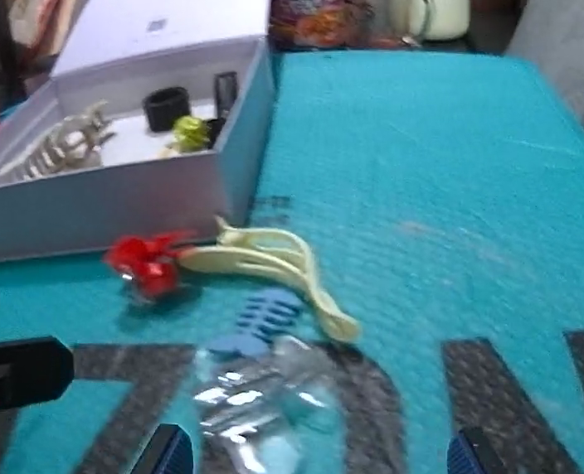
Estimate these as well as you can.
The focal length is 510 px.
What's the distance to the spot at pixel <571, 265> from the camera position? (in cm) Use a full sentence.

From where the picture was taken, the spot at pixel <571, 265> is about 24.6 cm away.

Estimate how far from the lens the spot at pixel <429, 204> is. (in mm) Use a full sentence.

The range from the camera to the spot at pixel <429, 204> is 305 mm.

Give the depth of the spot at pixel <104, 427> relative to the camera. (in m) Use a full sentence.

In this image, the depth of the spot at pixel <104, 427> is roughly 0.205 m.

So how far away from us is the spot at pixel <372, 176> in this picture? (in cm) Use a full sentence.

The spot at pixel <372, 176> sits 33.7 cm from the camera.

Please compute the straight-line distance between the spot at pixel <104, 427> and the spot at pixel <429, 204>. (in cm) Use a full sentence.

The vector from the spot at pixel <104, 427> to the spot at pixel <429, 204> has a length of 22.1 cm.

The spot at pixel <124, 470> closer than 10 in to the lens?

Yes

